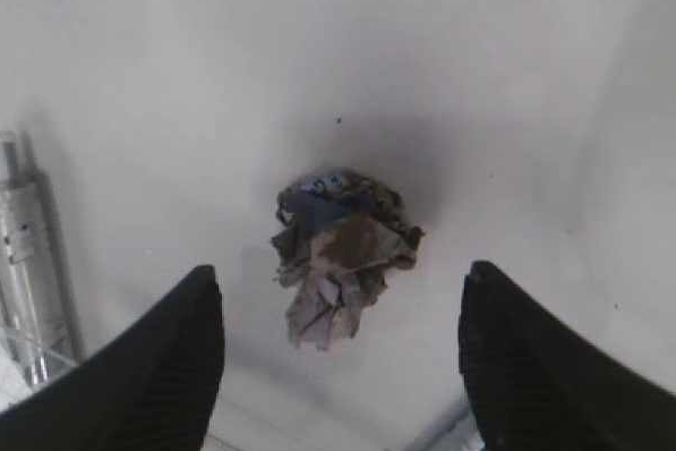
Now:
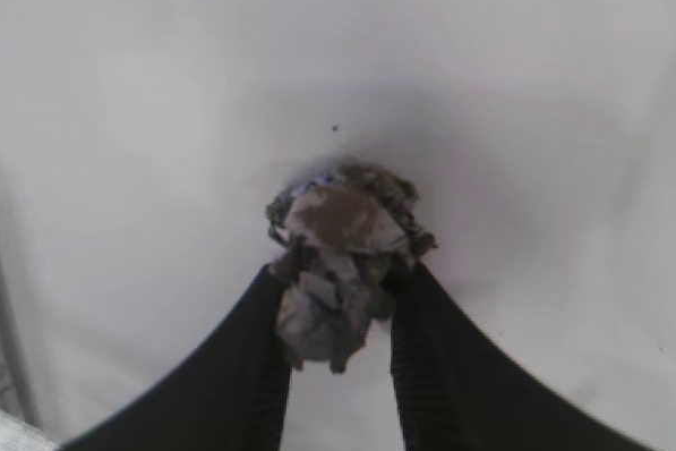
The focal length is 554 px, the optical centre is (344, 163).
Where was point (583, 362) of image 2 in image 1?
hidden
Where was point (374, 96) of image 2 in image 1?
[371, 115]
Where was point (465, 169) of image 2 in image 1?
[443, 176]
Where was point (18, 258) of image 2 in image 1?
[80, 232]
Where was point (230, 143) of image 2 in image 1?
[255, 147]
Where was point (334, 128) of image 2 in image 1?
[339, 143]
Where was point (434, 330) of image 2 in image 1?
on the gripper
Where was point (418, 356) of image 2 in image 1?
on the gripper
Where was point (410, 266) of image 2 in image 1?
on the gripper
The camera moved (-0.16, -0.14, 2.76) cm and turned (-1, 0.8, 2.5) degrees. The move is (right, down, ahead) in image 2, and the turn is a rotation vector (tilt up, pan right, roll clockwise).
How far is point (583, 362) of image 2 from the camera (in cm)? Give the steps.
In image 1: hidden, so can't triangulate
Depth ≈ 12.8 cm
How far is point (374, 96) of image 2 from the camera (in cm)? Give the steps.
In image 1: (371, 115)
Lens distortion: small
With the camera's turn undone = (371, 115) rotated by (1, -0.8, -2.5) degrees = (361, 104)
Shift in x = 361 - 374 = -13 px
Pixels from centre = 361 - 344 = 17 px
Depth = (focal length * move right - pixels from centre * move ahead) / shift = (554 * (-0.16) - 17 * 2.76) / (-13) = (-88.64 - 46.92) / (-13) = -135.56 / (-13) = 10.4 cm
